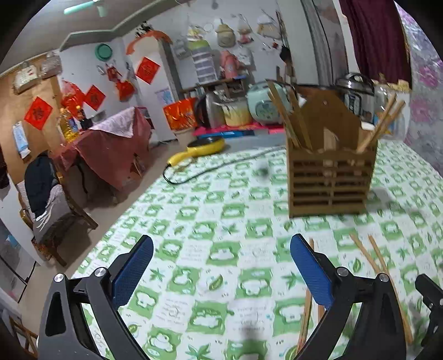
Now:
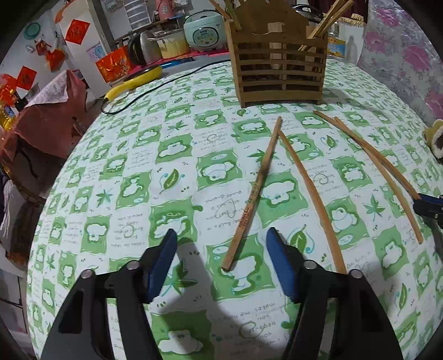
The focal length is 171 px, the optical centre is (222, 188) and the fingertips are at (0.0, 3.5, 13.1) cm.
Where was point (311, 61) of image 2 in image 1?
[359, 175]
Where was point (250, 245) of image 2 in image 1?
[259, 346]
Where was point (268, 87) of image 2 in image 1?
[315, 203]
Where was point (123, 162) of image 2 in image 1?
[178, 249]
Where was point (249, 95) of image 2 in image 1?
[298, 209]
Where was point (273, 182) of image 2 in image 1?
[293, 304]
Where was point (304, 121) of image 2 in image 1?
[340, 241]
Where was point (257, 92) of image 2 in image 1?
[305, 207]
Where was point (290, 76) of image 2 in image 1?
[337, 193]
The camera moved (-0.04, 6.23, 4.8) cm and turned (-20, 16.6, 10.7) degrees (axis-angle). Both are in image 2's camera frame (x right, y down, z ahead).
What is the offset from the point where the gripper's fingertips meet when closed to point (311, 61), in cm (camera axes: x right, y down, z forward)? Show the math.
In image 1: (359, 175)
Lens distortion: too large to triangulate
Estimated depth ≈ 17.4 cm
Right of the camera ≈ 13.4 cm
Down from the camera ≈ -19.1 cm
Offset = (right, down, depth) - fingertips = (13.4, -19.1, 17.4) - (0.0, 3.5, 13.1) = (13.4, -22.6, 4.3) cm
Is that point where the fingertips would close? no
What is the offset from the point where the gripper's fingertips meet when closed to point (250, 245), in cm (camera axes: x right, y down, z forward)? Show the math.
In image 1: (259, 346)
Lens distortion: too large to triangulate
Estimated depth ≈ 11.9 cm
Right of the camera ≈ 2.1 cm
Down from the camera ≈ 4.1 cm
Offset = (right, down, depth) - fingertips = (2.1, 4.1, 11.9) - (0.0, 3.5, 13.1) = (2.1, 0.6, -1.2) cm
Is that point where the fingertips would close? maybe
